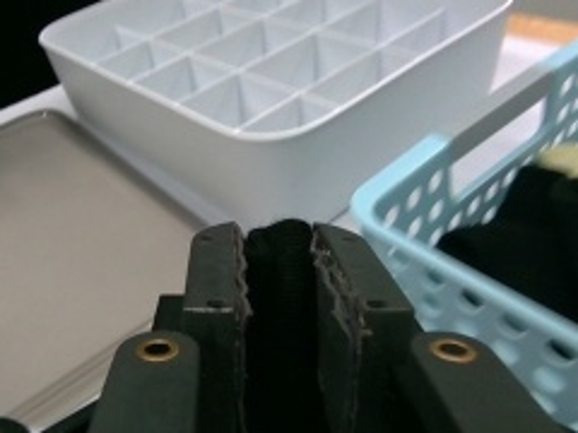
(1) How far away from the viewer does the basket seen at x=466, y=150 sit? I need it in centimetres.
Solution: 24.4 centimeters
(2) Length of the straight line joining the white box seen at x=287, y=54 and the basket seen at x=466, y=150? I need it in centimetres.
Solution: 19.7 centimeters
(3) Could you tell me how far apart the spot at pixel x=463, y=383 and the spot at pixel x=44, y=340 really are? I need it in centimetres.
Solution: 26.4 centimeters
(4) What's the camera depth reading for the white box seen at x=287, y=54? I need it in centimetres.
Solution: 39.8 centimeters
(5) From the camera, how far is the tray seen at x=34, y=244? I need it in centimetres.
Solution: 33.5 centimeters
